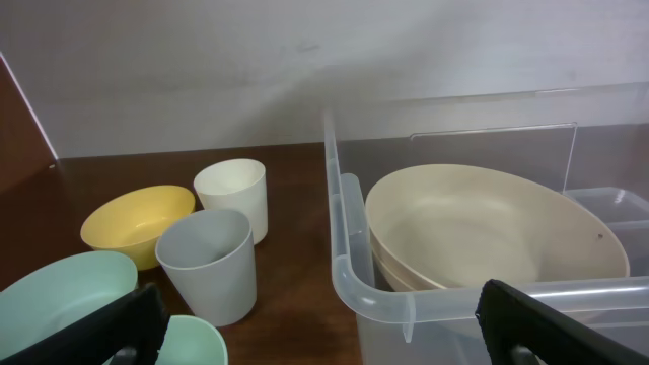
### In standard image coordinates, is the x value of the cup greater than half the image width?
no

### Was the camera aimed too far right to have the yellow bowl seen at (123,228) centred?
yes

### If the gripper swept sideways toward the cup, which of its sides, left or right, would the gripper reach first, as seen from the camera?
right

